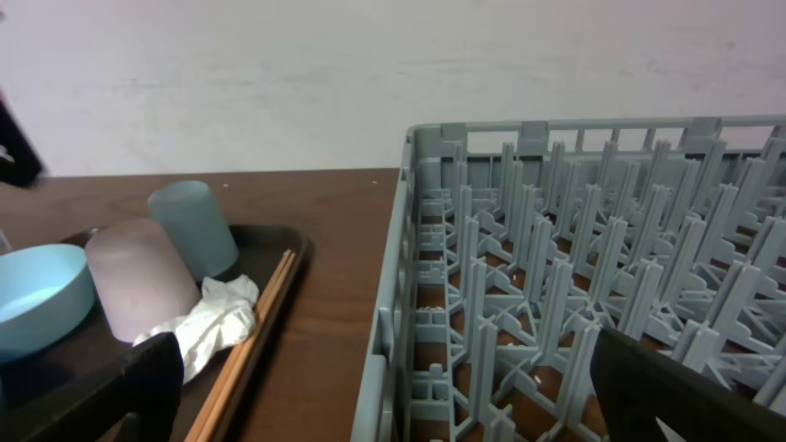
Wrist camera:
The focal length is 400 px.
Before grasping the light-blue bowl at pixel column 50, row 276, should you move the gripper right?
no
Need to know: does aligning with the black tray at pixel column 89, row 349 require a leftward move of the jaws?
yes
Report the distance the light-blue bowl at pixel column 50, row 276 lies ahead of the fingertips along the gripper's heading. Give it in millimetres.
approximately 252 mm
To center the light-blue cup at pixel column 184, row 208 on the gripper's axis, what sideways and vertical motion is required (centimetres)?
19.1 cm left, 7.2 cm down
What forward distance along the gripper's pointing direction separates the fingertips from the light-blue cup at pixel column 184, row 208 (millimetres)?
approximately 265 mm
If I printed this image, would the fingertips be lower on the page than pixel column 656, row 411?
no
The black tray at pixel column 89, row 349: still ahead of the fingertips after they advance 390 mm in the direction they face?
no
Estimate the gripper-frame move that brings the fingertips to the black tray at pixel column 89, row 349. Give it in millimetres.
248 mm left, 161 mm down, 177 mm forward
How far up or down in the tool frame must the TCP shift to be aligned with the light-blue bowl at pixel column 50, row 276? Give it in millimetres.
139 mm down
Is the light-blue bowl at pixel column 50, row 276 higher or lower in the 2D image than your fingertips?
higher
